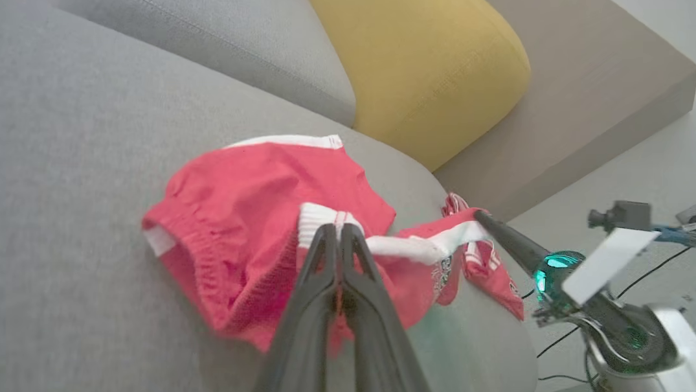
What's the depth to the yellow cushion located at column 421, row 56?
746 millimeters
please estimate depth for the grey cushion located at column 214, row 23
519 millimeters
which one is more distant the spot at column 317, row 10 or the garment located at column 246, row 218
the spot at column 317, row 10
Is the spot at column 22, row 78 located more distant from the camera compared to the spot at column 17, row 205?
yes
